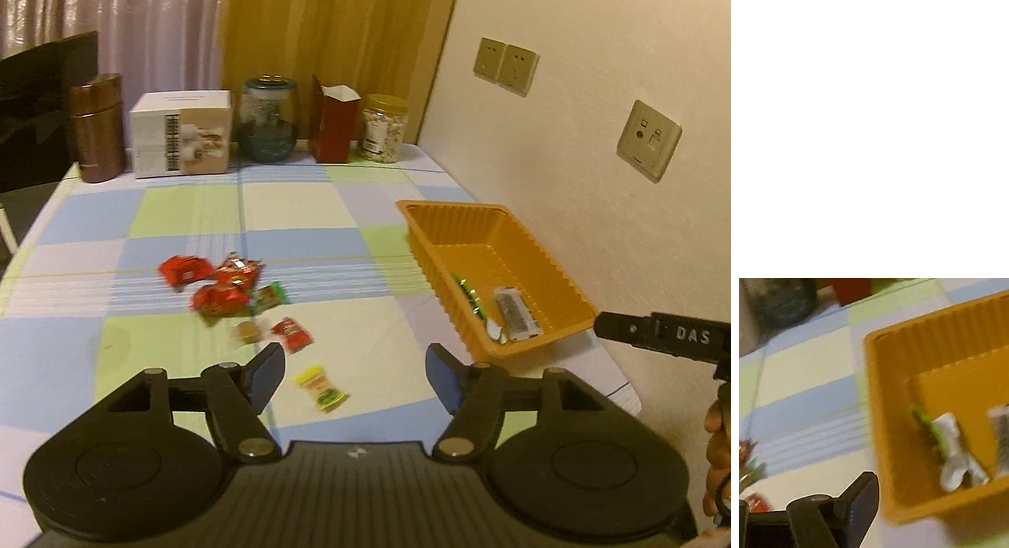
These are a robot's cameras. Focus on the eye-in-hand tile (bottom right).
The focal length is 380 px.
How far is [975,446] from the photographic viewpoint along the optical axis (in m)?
0.376

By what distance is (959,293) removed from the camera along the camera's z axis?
24.18 inches

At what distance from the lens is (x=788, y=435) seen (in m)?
0.502

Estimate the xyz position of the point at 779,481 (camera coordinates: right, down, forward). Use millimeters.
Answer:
(-113, 81, 446)

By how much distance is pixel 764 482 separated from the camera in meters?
0.453

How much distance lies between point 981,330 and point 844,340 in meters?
0.245

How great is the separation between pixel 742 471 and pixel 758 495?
0.164 feet

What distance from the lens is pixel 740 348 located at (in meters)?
0.714

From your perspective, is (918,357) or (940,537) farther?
(918,357)

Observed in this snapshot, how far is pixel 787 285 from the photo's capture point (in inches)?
27.14

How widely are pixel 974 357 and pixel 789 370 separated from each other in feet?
0.997

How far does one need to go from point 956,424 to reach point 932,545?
14.1 cm

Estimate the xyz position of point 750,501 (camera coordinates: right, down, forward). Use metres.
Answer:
(-0.143, 0.100, 0.419)

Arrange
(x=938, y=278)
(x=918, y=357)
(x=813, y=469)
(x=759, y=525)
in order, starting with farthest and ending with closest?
(x=938, y=278)
(x=918, y=357)
(x=813, y=469)
(x=759, y=525)

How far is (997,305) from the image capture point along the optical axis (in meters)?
0.445

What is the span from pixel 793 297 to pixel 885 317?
195 millimetres

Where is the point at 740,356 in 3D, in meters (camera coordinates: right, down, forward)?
(-0.265, -0.106, 0.724)

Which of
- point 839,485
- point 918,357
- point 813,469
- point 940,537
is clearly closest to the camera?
point 940,537

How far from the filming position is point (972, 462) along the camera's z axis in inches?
13.63

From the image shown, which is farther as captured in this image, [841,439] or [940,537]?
[841,439]

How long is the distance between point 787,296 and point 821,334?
0.110m

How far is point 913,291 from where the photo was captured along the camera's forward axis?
67.2cm
